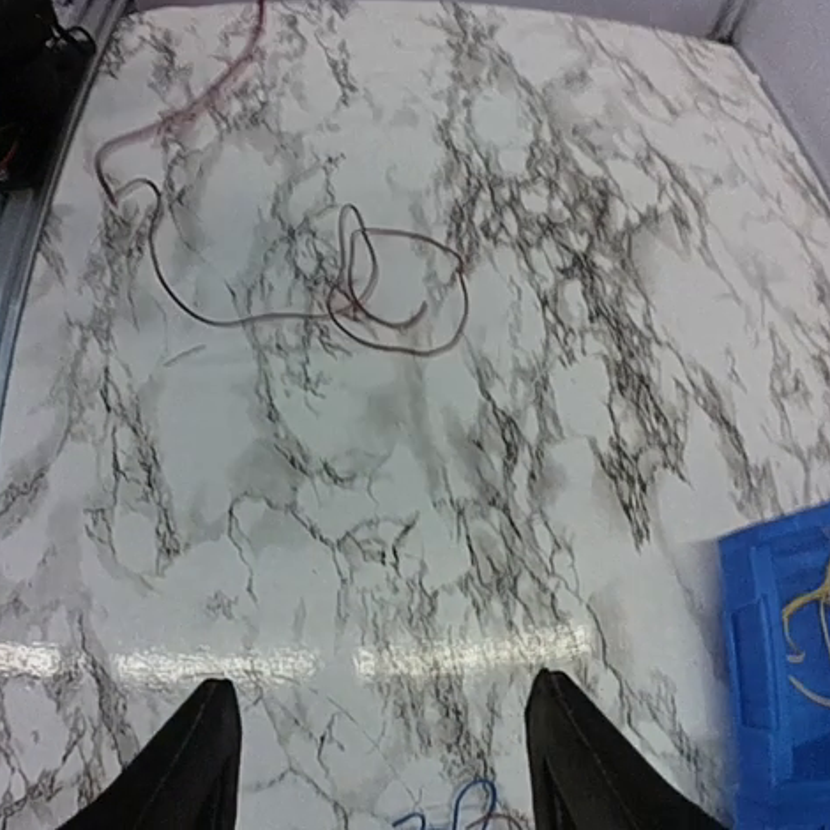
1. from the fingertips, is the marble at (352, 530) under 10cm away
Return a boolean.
false
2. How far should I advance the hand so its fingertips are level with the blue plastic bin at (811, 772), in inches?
around 1.9in
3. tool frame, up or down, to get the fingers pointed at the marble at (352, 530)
down
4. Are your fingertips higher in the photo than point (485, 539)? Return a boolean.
false
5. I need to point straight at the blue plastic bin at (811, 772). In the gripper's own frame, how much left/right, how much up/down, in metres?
right: 0.220m, then down: 0.177m
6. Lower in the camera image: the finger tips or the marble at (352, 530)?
the finger tips
